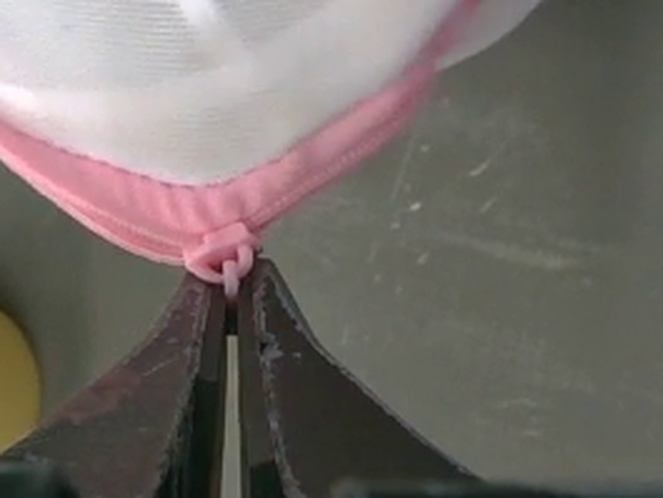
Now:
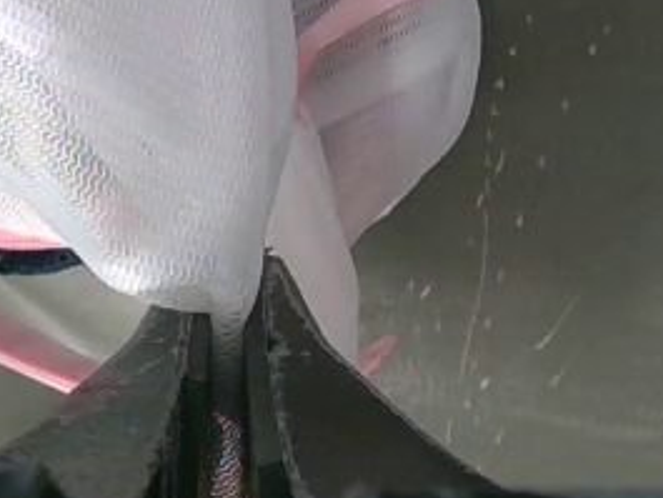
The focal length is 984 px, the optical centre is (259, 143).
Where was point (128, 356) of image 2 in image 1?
on the gripper
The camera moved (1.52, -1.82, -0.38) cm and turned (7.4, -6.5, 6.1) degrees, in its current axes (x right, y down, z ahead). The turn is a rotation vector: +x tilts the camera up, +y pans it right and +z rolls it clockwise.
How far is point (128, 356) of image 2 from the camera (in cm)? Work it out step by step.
Match in image 1: it moves with the camera, so can't triangulate
Depth ≈ 10.3 cm
